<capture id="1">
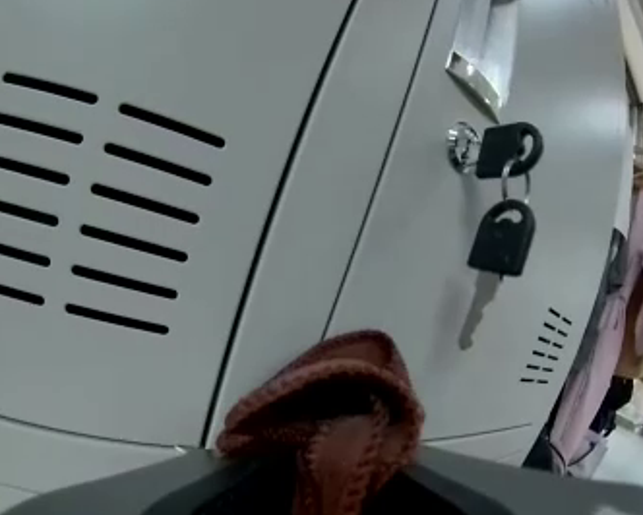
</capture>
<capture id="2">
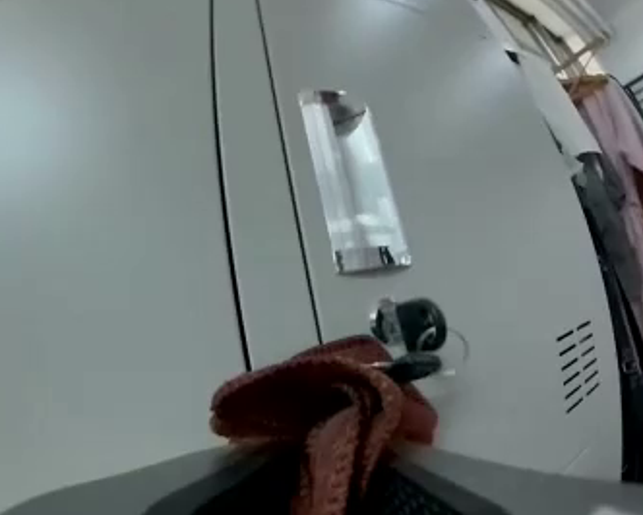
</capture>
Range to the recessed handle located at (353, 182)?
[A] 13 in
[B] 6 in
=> B
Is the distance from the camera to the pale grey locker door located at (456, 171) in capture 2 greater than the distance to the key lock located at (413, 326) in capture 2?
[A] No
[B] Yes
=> B
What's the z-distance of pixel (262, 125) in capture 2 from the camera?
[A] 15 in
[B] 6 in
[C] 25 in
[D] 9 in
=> B
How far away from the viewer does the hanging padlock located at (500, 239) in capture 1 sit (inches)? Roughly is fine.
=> 4 in
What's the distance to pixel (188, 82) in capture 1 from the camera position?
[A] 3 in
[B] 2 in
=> A
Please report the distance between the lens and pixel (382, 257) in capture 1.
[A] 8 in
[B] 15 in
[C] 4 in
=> C
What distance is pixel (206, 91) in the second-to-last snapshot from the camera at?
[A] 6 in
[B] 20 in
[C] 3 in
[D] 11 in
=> C
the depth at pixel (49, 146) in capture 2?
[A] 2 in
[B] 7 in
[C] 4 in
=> C
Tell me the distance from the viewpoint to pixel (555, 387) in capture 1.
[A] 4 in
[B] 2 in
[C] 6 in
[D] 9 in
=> D
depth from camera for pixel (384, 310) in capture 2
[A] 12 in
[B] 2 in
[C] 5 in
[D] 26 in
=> C
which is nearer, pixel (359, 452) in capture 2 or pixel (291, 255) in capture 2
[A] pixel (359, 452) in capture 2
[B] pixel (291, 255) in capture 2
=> A
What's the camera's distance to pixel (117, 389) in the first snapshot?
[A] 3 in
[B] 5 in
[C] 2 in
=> A
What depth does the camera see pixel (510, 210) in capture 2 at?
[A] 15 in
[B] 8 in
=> B
